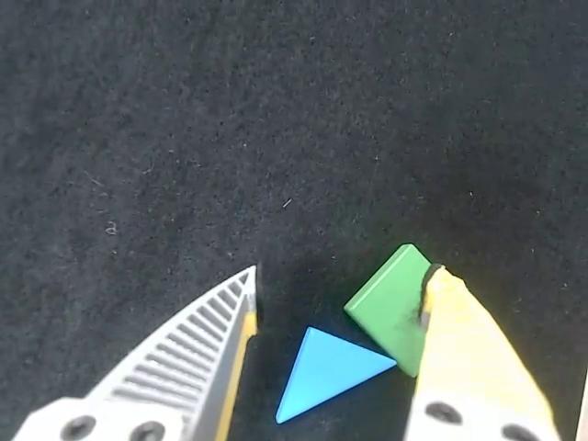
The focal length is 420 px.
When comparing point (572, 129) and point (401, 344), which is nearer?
point (401, 344)

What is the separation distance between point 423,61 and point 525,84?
0.152 feet

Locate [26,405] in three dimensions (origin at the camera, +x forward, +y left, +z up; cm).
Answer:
(14.0, 8.7, -6.4)

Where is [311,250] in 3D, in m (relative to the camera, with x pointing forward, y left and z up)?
(0.158, -0.010, -0.013)

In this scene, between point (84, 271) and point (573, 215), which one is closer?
point (84, 271)

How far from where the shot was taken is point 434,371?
8.9 cm

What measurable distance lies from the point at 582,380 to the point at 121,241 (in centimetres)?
19.0

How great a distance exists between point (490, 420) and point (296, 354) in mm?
87

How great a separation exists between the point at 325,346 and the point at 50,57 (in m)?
0.14

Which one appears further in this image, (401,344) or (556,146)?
(556,146)

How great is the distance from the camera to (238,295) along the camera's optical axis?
0.384ft

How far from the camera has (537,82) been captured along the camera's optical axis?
179 millimetres

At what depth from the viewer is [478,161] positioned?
172 mm

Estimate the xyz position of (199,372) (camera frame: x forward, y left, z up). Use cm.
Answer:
(8.8, 1.8, -3.3)

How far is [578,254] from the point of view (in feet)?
0.57

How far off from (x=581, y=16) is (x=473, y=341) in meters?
0.17

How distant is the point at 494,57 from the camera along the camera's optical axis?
0.18 metres

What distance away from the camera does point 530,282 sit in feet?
0.56

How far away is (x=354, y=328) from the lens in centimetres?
15.8

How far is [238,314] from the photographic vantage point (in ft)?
0.35

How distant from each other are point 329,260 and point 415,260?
0.104 ft
